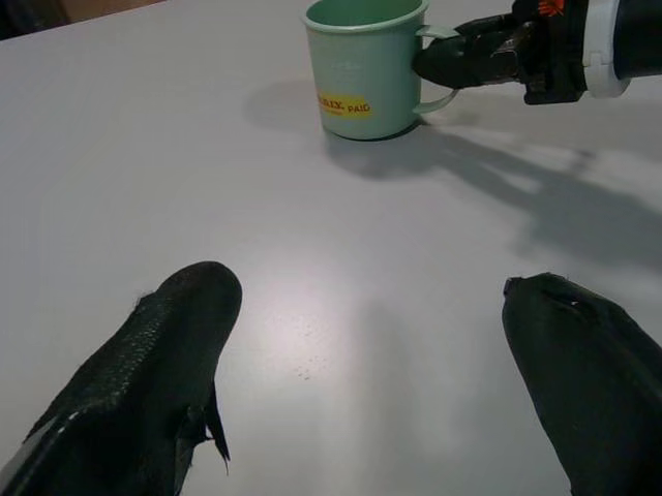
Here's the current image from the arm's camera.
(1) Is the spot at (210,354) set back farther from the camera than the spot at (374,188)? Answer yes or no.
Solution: No.
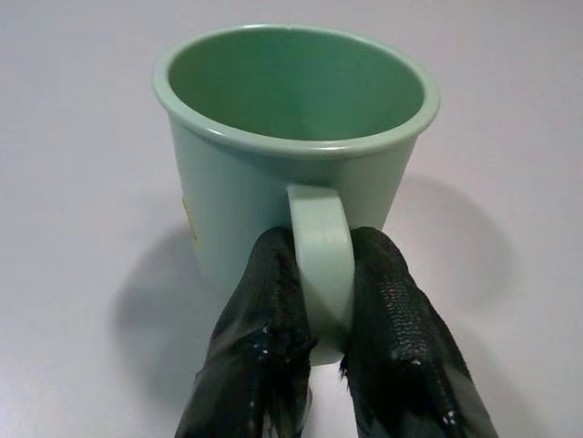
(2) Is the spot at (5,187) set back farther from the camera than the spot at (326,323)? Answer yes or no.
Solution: Yes.
